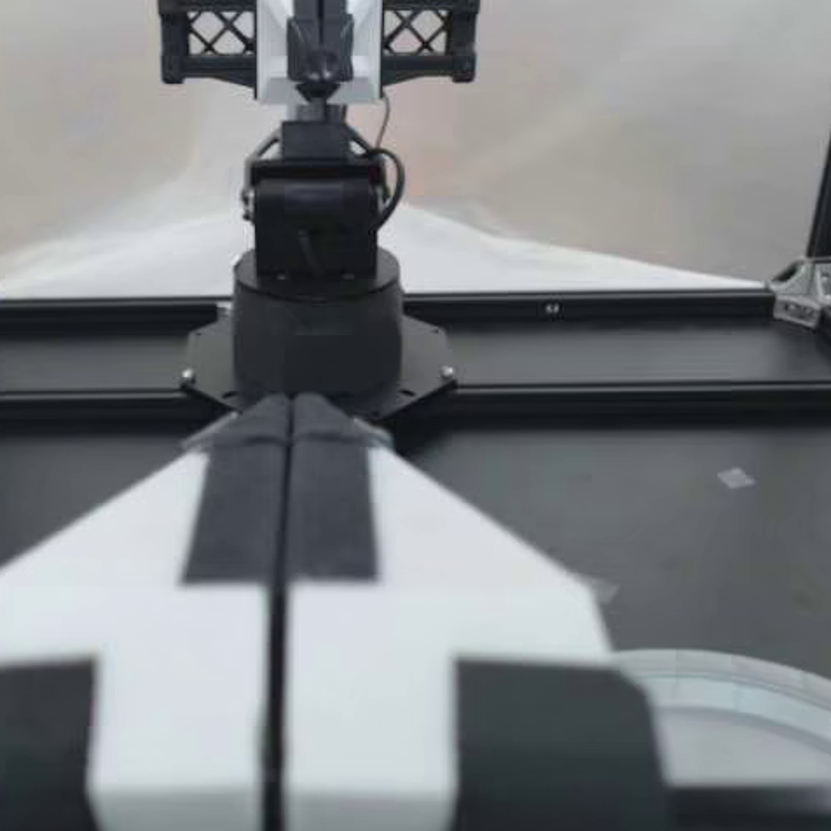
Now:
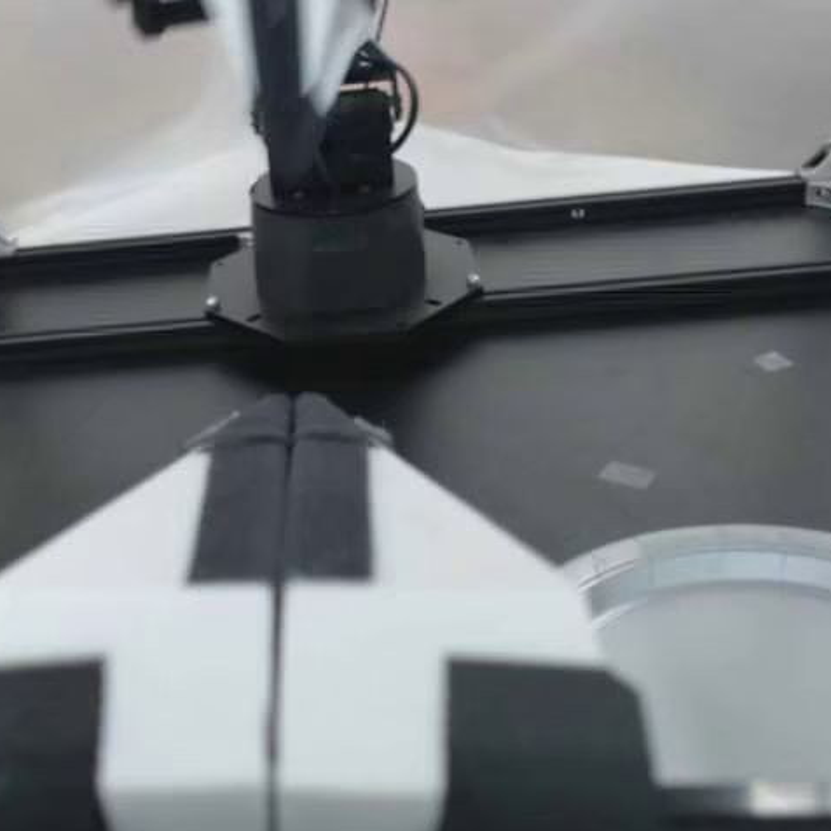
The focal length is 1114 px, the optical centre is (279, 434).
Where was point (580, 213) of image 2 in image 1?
[554, 309]
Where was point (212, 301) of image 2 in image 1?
[187, 373]
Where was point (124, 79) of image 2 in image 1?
[115, 138]
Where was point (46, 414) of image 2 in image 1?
[14, 478]
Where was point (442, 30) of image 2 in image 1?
[431, 114]
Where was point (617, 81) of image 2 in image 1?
[597, 179]
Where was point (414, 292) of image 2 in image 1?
[389, 381]
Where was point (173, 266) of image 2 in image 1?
[150, 329]
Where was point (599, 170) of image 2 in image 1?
[575, 264]
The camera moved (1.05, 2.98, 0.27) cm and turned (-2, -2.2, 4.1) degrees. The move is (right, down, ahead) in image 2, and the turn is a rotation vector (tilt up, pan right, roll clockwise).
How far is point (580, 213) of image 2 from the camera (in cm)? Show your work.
In image 1: (554, 309)
Lens distortion: small
Without the rotation = (554, 309) rotated by (2, 2.2, -4.1) degrees = (590, 247)
Disparity in y = 247 - 213 = 34 px
Pixels from centre = 247 - 434 = -187 px
Depth = (focal length · move down - pixels from centre · move ahead) / disparity = (1114 · 2.98 - (-187) · 0.27) / 34 = (3319.72 - (-50.49)) / 34 = 3370.21 / 34 = 99.1 cm
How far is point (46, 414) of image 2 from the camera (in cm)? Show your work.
In image 1: (14, 478)
Lens distortion: small
Without the rotation = (14, 478) rotated by (2, 2.2, -4.1) degrees = (61, 456)
Disparity in y = 456 - 414 = 42 px
Pixels from centre = 456 - 434 = 22 px
Depth = (focal length · move down - pixels from centre · move ahead) / disparity = (1114 · 2.98 - 22 · 0.27) / 42 = (3319.72 - 5.94) / 42 = 3313.78 / 42 = 78.9 cm
